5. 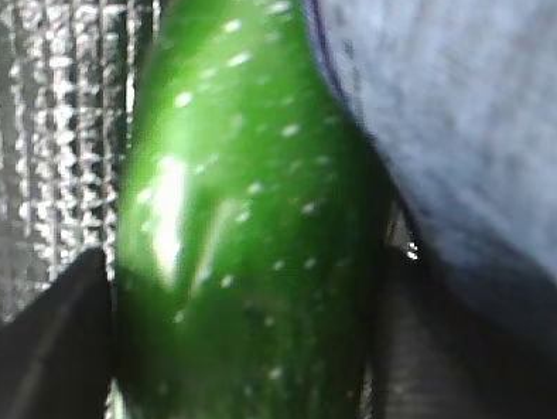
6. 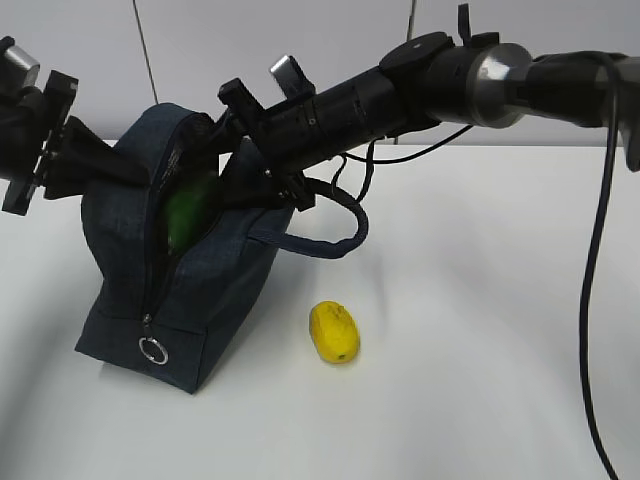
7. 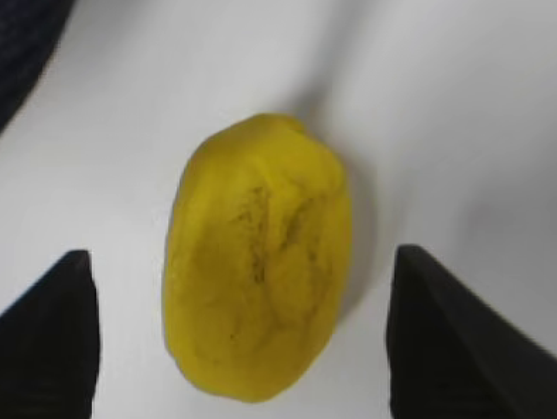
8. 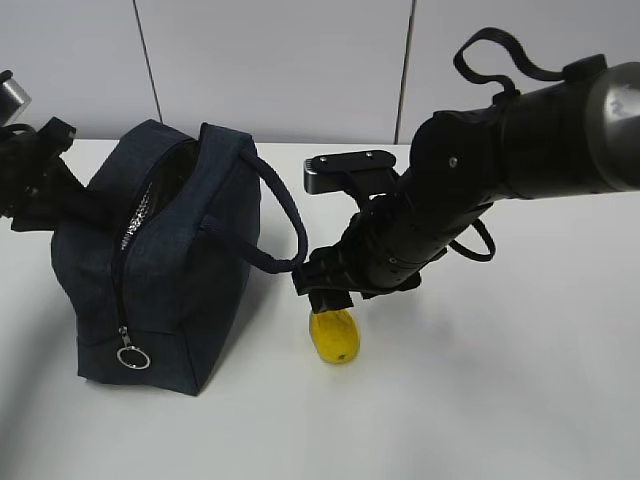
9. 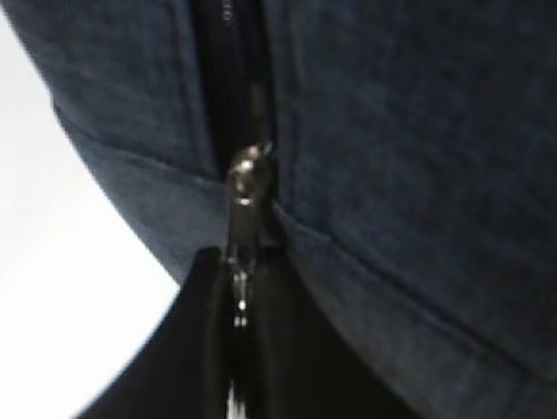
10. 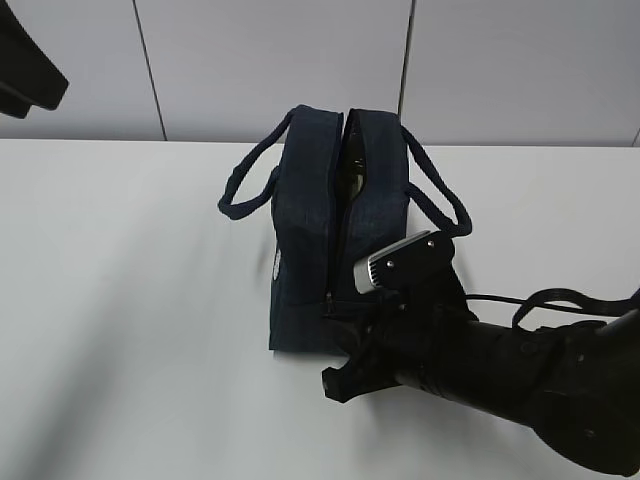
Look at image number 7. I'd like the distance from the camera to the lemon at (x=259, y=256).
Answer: As far as I can tell, the lemon at (x=259, y=256) is 14.6 centimetres from the camera.
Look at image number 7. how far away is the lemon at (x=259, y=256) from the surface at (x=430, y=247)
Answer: The straight-line distance between the surface at (x=430, y=247) and the lemon at (x=259, y=256) is 6.6 centimetres.
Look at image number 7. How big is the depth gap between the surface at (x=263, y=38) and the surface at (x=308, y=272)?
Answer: The difference in camera distance, the surface at (x=263, y=38) minus the surface at (x=308, y=272), is 4.2 centimetres.
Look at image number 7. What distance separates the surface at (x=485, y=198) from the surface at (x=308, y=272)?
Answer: The actual distance between the surface at (x=485, y=198) and the surface at (x=308, y=272) is close to 6.4 centimetres.
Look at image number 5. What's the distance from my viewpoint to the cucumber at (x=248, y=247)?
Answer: The cucumber at (x=248, y=247) is at a depth of 9.5 centimetres.
